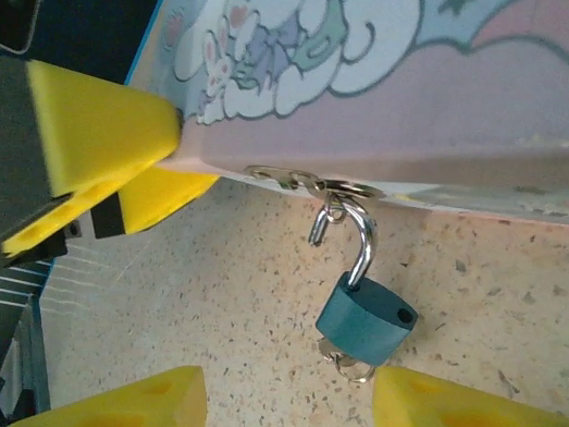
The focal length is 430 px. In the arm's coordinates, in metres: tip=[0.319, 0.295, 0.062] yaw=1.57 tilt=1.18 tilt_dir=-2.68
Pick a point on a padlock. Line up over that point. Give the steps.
Padlock: at (365, 320)
Where the gripper would land: (420, 406)
Gap right in the image ≈ 0.003 m
Gap up in the image ≈ 0.019 m
Image right, in the arm's axes = (cos(yaw), sin(yaw)) = (cos(1.57), sin(1.57)) = (0.001, 1.000)
Image up, in the arm's axes = (-sin(yaw), cos(yaw)) = (-1.000, 0.001)
Move = gap right × image right + gap up × image up = 0.003 × (0.001, 1.000) + 0.019 × (-1.000, 0.001) = (-0.019, 0.003) m
New position = tip + move = (0.319, 0.295) + (-0.019, 0.003) = (0.300, 0.298) m
Distance to move = √((-0.019)² + 0.003²) = 0.019 m
Already lined up (within 0.02 m)? 0.019 < 0.02, so yes
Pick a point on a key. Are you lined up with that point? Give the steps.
Key: at (345, 365)
Where the gripper would land: (420, 406)
Gap right in the image ≈ -0.023 m
Gap up in the image ≈ 0.015 m
Image right, in the arm's axes = (cos(yaw), sin(yaw)) = (cos(1.57), sin(1.57)) = (0.001, 1.000)
Image up, in the arm's axes = (-sin(yaw), cos(yaw)) = (-1.000, 0.001)
Move = gap right × image right + gap up × image up = -0.023 × (0.001, 1.000) + 0.015 × (-1.000, 0.001) = (-0.015, -0.023) m
New position = tip + move = (0.319, 0.295) + (-0.015, -0.023) = (0.304, 0.272) m
Distance to move = √((-0.015)² + (-0.023)²) = 0.027 m
Lined up (within 0.02 m)? 0.027 ≥ 0.02, so no
